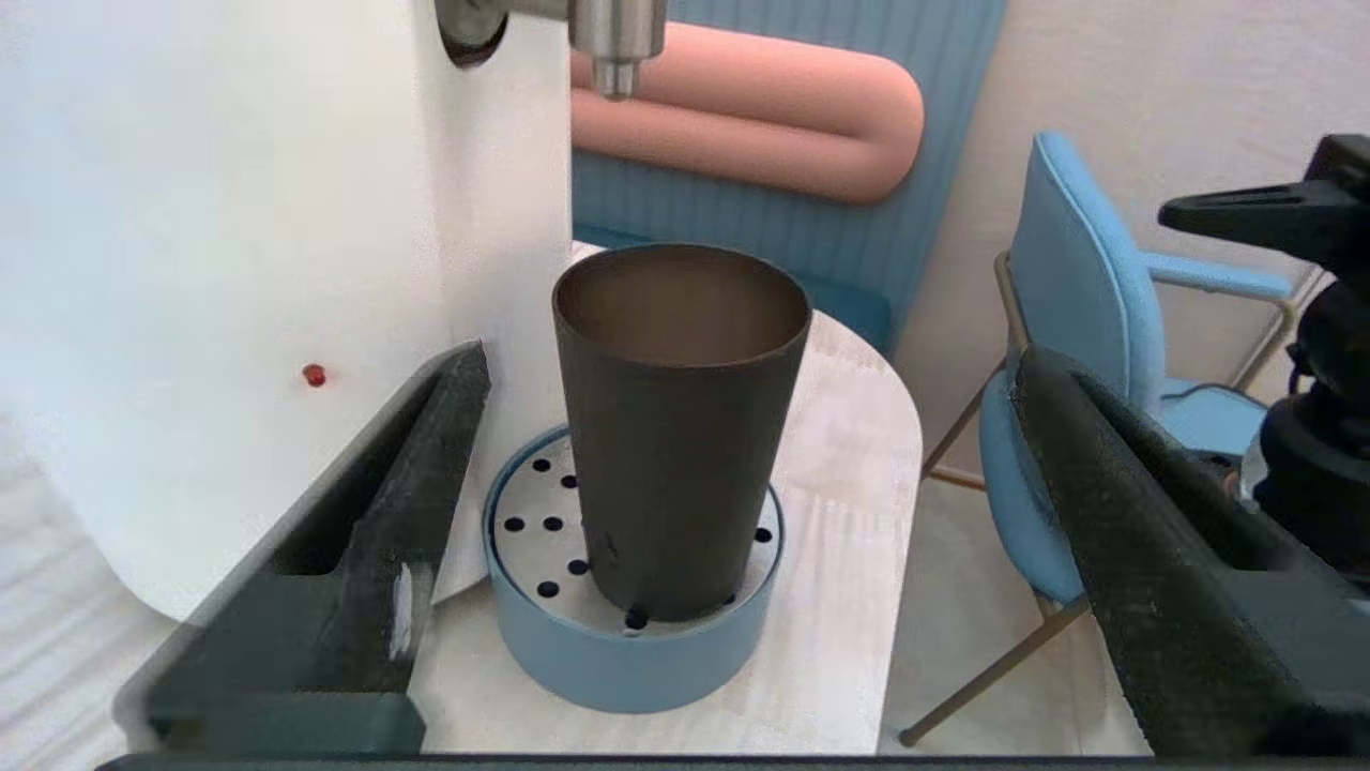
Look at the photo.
I need the length of the dark brown-black cup. Answer in millimeters. Answer: roughly 139 millimetres
How wide is the dark brown-black cup where the fingers would close on it? Answer in millimeters. Answer: roughly 71 millimetres
Depth of the dark brown-black cup from the viewer? Answer in millimeters. Answer: roughly 262 millimetres
